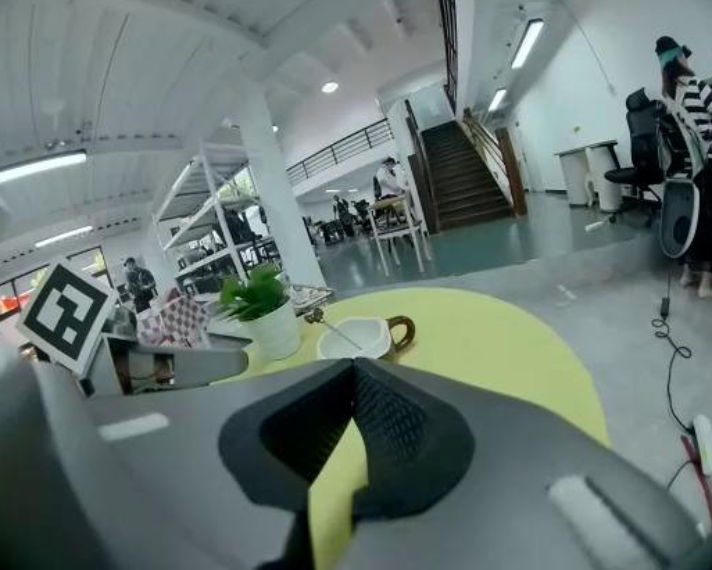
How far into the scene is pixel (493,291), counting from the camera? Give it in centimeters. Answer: Close to 144.0cm.
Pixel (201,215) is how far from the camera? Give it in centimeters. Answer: Roughly 149.0cm from the viewpoint.
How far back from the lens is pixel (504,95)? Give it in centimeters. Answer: 232.5cm, roughly.
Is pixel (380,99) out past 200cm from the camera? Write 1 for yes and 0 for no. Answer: 1
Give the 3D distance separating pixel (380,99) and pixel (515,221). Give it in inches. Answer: Approximately 241.1in.
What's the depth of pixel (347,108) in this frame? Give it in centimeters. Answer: Maybe 556.6cm.
